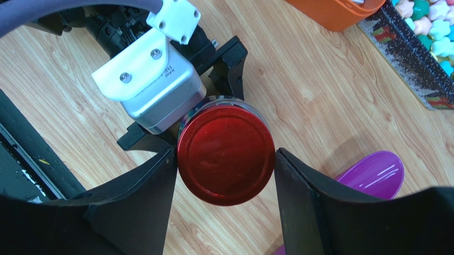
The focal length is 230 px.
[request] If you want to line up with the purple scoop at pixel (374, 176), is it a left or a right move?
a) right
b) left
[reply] a) right
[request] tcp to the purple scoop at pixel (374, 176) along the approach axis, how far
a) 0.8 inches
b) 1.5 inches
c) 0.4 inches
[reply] b) 1.5 inches
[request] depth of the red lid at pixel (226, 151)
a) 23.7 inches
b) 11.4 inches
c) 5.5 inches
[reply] c) 5.5 inches
